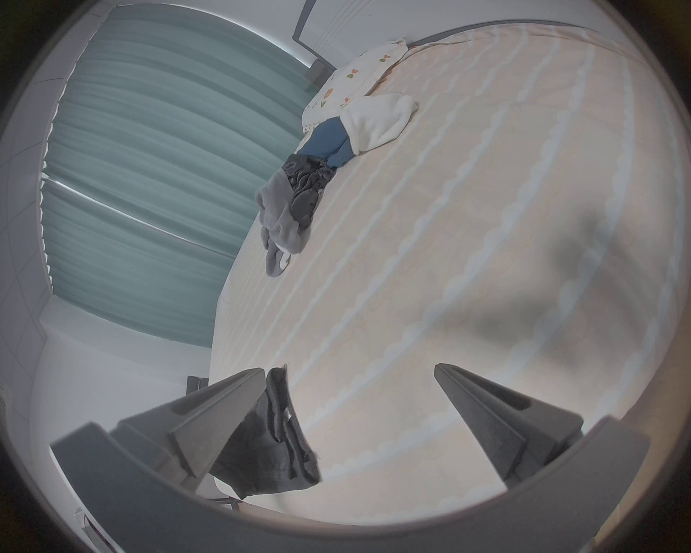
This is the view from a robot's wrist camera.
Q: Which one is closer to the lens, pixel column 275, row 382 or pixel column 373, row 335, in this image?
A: pixel column 373, row 335
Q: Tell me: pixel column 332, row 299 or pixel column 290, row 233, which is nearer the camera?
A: pixel column 332, row 299
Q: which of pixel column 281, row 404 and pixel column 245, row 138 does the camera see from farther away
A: pixel column 245, row 138
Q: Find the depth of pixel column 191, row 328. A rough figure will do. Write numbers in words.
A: one hundred ninety centimetres
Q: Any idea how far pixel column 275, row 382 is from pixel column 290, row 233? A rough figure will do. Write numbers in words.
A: twenty-nine centimetres
